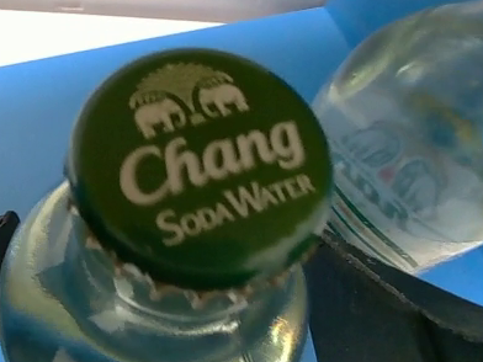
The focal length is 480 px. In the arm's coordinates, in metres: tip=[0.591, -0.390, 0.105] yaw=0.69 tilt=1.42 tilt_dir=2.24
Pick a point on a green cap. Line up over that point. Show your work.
Green cap: at (198, 168)
Where the gripper would land: (157, 229)
Offset right in the picture ≈ -0.002 m
Offset up in the picture ≈ -0.021 m, after correcting for the viewing angle (in raw pixels, the point is above the landing spot)
Picture right, in the arm's axes = (cos(yaw), sin(yaw)) = (cos(0.69), sin(0.69)) = (0.771, 0.637)
Picture up, in the arm's axes = (-sin(yaw), cos(yaw)) = (-0.637, 0.771)
Move = offset right × picture right + offset up × picture up = -0.002 × (0.771, 0.637) + (-0.021) × (-0.637, 0.771) = (0.012, -0.017) m
Target = tip + move = (0.591, -0.390) + (0.012, -0.017) = (0.603, -0.407) m
Distance to move = √(0.012² + (-0.017)²) = 0.021 m
Already lined up (within 0.02 m)? 0.021 ≥ 0.02, so no
